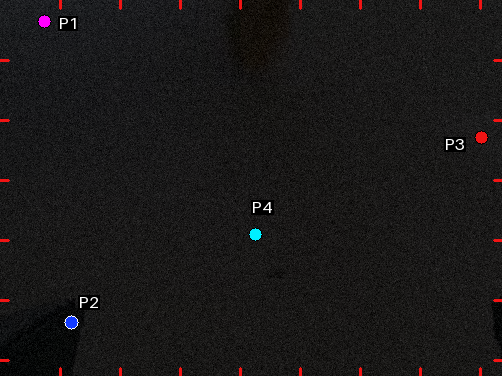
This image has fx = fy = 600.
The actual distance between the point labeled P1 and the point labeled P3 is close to 267 mm.
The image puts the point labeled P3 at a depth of 366 mm.
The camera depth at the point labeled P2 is 97 mm.
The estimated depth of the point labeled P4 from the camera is 240 mm.
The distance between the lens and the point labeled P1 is 349 mm.
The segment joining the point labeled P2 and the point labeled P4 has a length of 147 mm.
